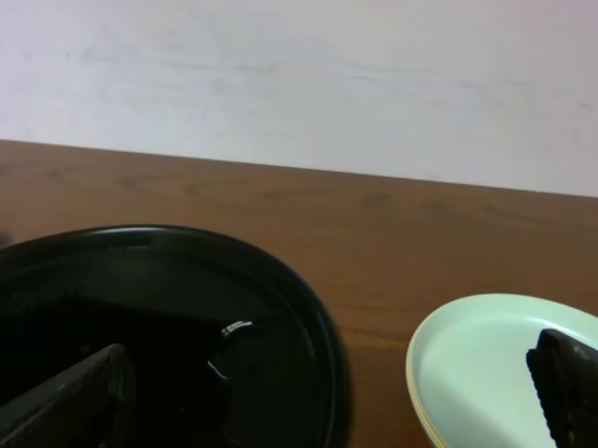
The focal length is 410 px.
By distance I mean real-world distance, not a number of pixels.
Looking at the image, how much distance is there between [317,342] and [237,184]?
1.016 ft

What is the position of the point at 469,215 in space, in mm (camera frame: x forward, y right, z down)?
(519, 224, -11)

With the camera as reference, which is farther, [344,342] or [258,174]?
[258,174]

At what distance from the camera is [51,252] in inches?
15.70

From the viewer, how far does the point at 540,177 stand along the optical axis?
0.582m

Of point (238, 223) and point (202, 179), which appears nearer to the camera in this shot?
point (238, 223)

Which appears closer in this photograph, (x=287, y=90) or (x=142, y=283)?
(x=142, y=283)

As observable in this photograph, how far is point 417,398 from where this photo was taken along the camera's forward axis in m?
0.256

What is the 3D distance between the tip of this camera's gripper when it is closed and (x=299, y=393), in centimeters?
20.3

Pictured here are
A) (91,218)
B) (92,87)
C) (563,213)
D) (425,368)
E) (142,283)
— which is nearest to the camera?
(425,368)

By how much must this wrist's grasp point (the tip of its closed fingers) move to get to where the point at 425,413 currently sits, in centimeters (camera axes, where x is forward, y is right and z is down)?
(15.3, 7.4, 8.4)

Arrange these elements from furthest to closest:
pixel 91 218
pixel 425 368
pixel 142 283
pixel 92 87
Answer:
pixel 92 87 > pixel 91 218 > pixel 142 283 > pixel 425 368

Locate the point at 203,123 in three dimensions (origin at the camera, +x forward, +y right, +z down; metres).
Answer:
(0.616, -0.142, -0.151)

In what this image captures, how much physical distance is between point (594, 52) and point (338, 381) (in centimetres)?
52.7

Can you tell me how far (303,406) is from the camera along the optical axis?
27.3cm

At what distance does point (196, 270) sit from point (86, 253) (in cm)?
11.1

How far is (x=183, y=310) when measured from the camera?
13.69 inches

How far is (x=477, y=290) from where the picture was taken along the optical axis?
0.385 metres

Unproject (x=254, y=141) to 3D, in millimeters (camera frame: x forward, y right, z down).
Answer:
(618, -66, -126)

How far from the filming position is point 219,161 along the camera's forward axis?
64.3 cm

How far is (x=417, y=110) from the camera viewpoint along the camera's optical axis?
0.563m

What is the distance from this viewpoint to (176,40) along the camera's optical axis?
56.2cm

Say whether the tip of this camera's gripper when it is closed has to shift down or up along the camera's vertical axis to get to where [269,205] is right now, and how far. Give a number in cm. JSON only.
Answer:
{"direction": "up", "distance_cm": 5.7}

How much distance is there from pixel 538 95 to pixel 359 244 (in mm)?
335

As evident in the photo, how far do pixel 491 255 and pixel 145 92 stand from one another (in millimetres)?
525

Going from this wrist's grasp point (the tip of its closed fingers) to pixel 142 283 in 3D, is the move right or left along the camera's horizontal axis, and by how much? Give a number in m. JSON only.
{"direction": "left", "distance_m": 0.147}

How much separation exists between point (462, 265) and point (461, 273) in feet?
0.047
